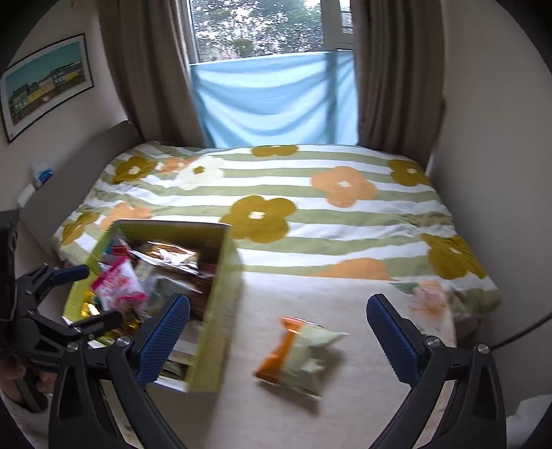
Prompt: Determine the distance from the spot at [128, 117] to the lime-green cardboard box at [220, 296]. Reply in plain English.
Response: It comes to 1633 mm.

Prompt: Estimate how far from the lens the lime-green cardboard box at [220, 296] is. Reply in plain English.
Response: I'd estimate 262 mm.

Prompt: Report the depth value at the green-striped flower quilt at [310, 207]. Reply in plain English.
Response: I'd estimate 797 mm.

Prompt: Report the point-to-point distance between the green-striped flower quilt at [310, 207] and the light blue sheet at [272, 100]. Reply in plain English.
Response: They're about 879 mm apart.

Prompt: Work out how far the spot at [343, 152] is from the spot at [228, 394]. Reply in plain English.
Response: It comes to 1113 mm.

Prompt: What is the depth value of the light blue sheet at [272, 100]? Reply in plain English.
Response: Roughly 1181 mm from the viewpoint.

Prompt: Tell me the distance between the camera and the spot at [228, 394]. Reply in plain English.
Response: The depth is 257 mm.

